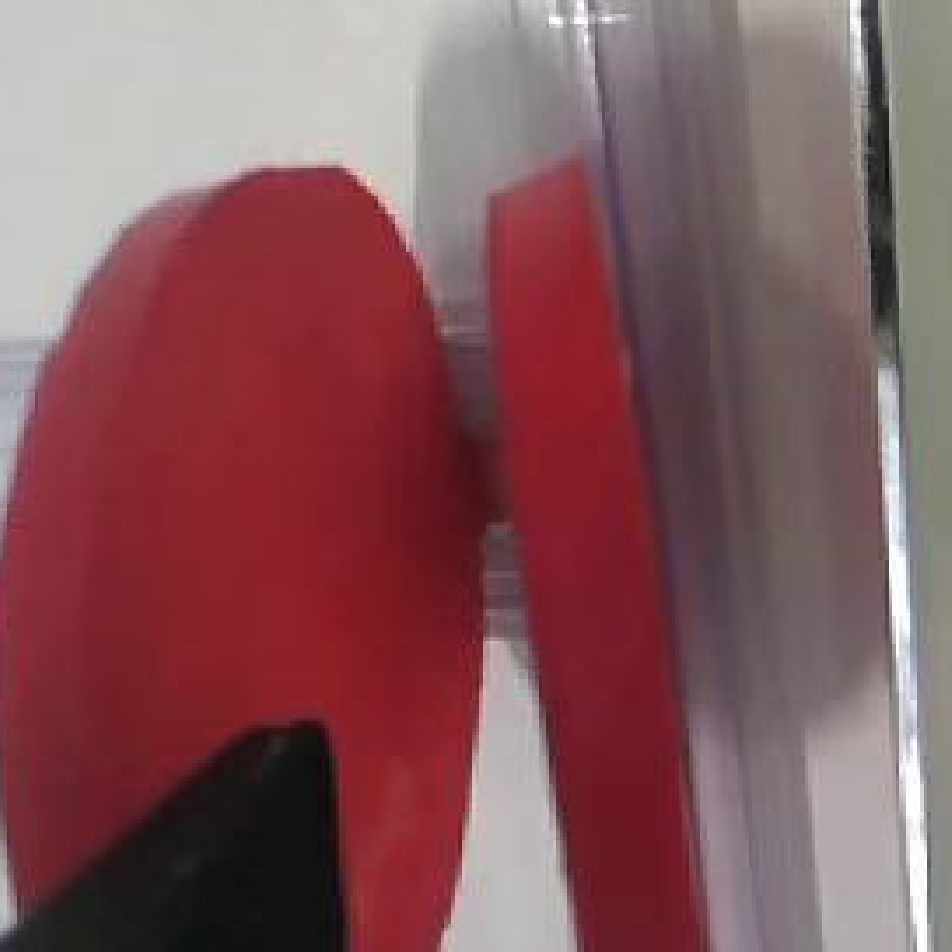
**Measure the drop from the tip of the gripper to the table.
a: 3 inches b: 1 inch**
a

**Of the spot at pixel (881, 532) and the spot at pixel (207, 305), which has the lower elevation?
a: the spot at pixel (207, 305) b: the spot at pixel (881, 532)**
b

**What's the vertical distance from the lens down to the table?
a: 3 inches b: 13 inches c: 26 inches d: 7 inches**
d

